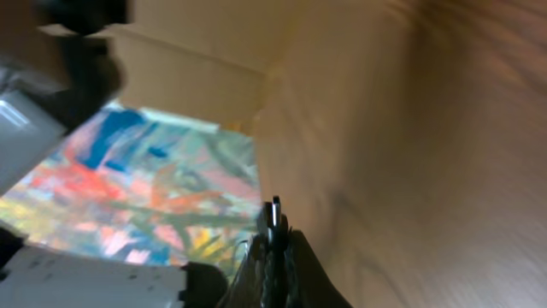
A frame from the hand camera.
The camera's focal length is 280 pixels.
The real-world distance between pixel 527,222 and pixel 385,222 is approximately 121 mm.
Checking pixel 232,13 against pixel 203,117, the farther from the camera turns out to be pixel 203,117.
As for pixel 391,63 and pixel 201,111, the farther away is pixel 201,111.
